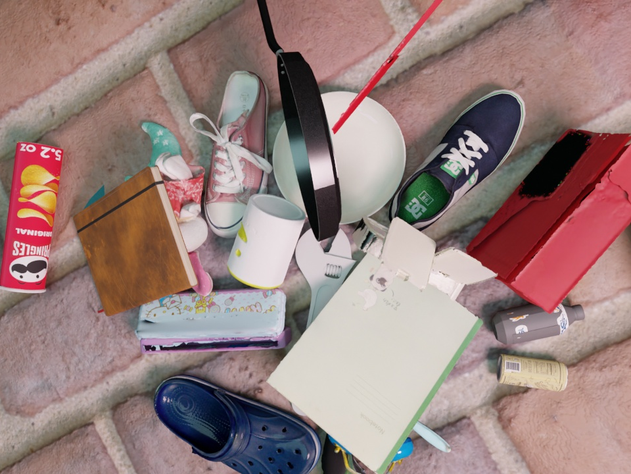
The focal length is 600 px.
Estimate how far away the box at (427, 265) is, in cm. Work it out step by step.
Opposite edges: (365, 244), (496, 275)
True span ≈ 16.3 cm
Apparent span = sqrt((496 - 365)^2 + (275 - 244)^2) = 135 px
Depth = focal length * true span / apparent span = 600 * 16.3 / 135 = 72.4 cm
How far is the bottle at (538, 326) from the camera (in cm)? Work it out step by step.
Opposite edges: (493, 330), (583, 311)
True span ≈ 12.0 cm
Apparent span = sqrt((583 - 493)^2 + (330 - 311)^2) = 92 px
Depth = focal length * true span / apparent span = 600 * 12.0 / 92 = 78.3 cm
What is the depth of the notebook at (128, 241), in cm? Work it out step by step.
Opposite edges: (113, 189), (151, 301)
True span ≈ 16.7 cm
Apparent span = sqrt((151 - 113)^2 + (301 - 189)^2) = 118 px
Depth = focal length * true span / apparent span = 600 * 16.7 / 118 = 84.9 cm
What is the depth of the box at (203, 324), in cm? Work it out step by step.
Opposite edges: (137, 323), (285, 318)
True span ≈ 20.7 cm
Apparent span = sqrt((285 - 137)^2 + (323 - 318)^2) = 148 px
Depth = focal length * true span / apparent span = 600 * 20.7 / 148 = 83.9 cm
